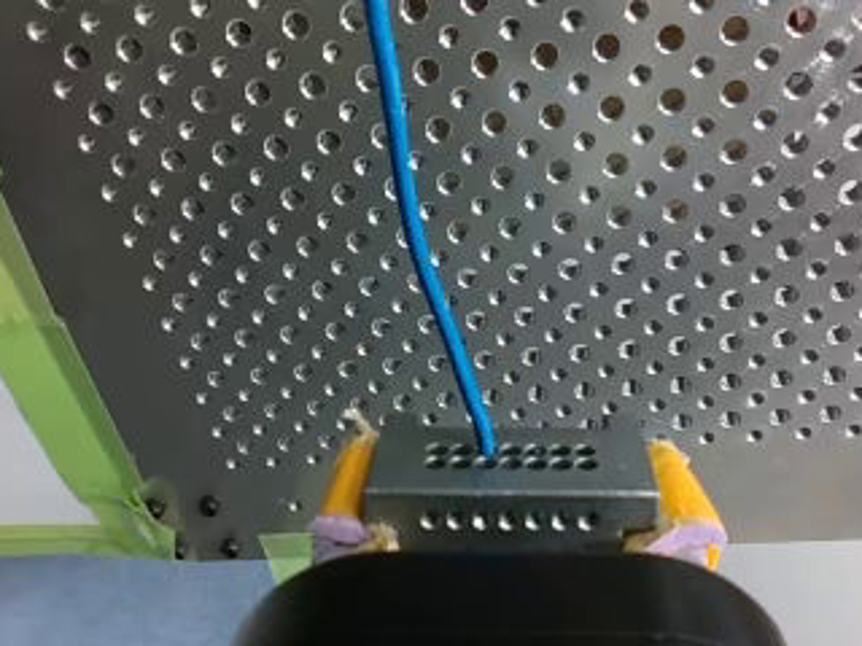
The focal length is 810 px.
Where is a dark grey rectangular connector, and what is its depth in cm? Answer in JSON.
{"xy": [558, 493], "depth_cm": 11.7}
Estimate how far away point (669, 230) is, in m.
0.30
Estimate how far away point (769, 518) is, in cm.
37.6
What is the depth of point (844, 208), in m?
0.29
